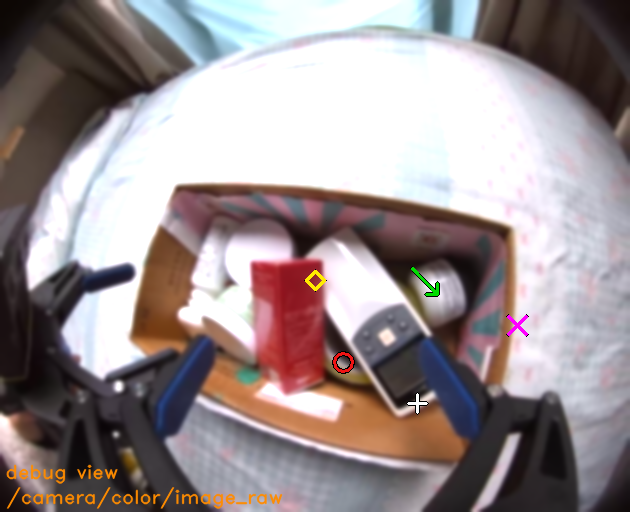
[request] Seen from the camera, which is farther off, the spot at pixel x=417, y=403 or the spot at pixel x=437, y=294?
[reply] the spot at pixel x=437, y=294
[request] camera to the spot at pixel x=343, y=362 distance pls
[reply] ~0.19 metres
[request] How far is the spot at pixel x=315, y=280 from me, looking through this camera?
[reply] ~0.18 metres
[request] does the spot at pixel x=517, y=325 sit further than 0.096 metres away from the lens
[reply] yes
